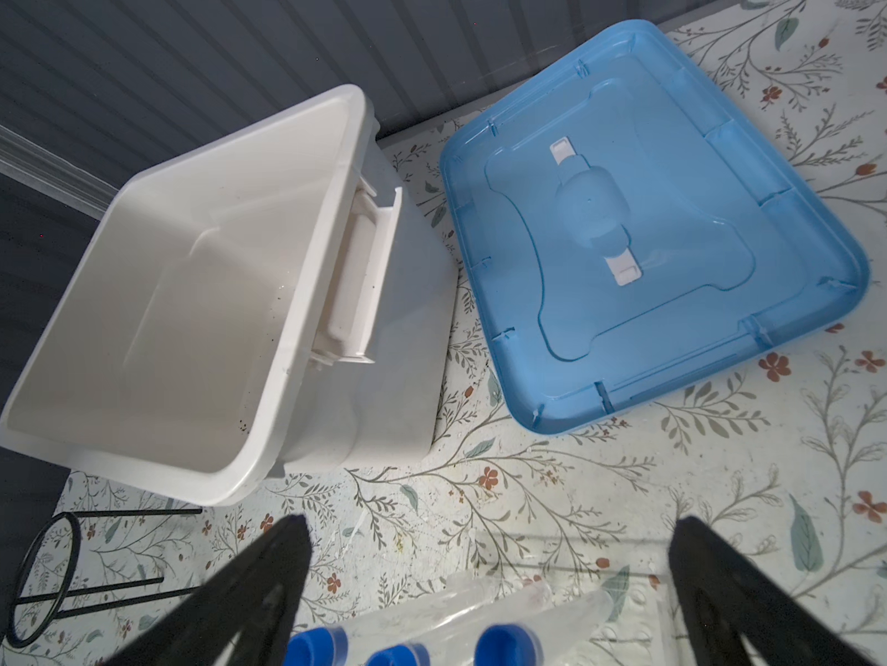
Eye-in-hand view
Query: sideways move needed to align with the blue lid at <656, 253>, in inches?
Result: Right: 5.2 inches.
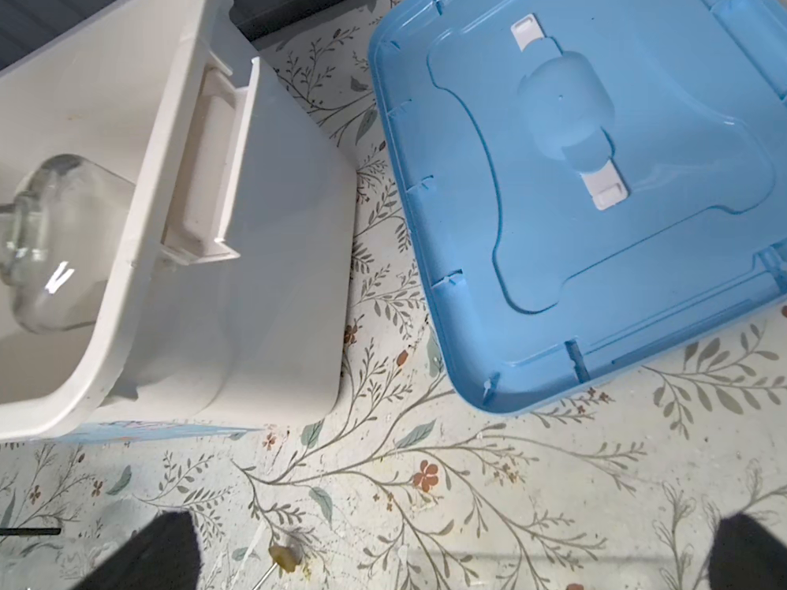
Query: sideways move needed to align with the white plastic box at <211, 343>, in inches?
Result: Left: 4.3 inches.
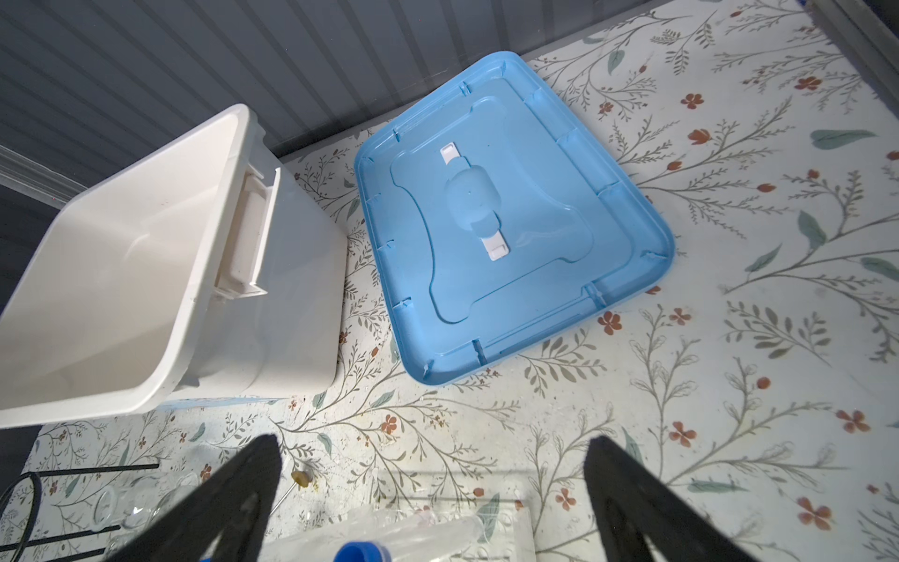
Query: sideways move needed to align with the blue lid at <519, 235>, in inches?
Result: Right: 3.4 inches.
